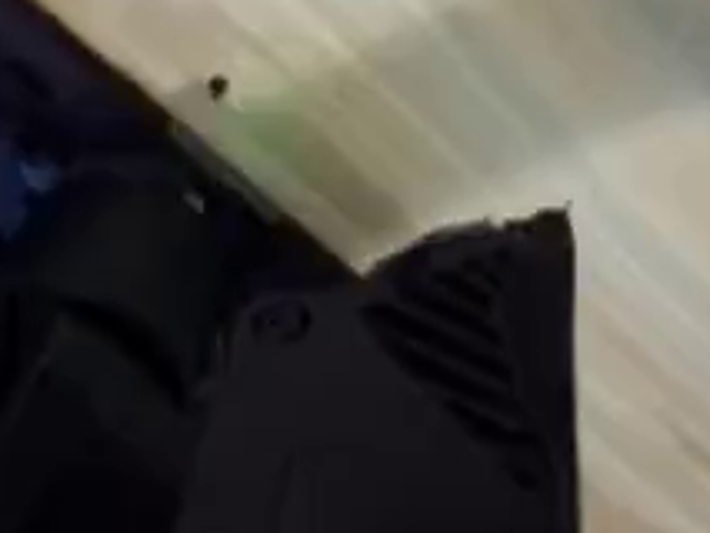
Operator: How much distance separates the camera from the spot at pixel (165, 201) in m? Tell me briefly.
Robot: Measured from the camera, the spot at pixel (165, 201) is 0.363 m away.
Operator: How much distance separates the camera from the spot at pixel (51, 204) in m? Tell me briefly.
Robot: The depth of the spot at pixel (51, 204) is 0.359 m.
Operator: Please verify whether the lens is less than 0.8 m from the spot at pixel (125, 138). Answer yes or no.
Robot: Yes
